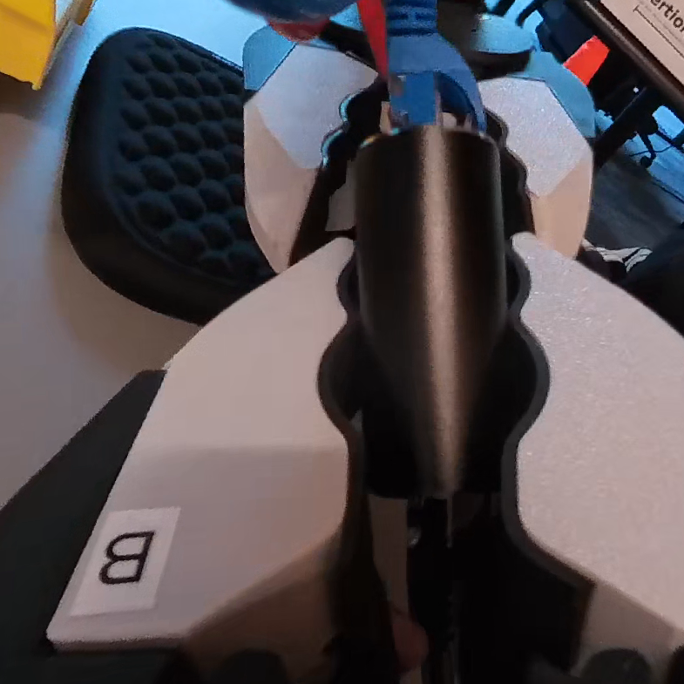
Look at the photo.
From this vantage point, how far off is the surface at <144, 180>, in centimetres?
Estimated at 27.7 cm.
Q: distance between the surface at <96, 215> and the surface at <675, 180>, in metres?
It comes to 4.135 m.
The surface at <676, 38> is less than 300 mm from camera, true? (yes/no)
No.
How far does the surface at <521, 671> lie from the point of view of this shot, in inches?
Depth: 4.6 in.
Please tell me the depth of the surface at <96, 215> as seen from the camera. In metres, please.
0.261 m from the camera.
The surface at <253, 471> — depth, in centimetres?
It's 8.1 cm away.
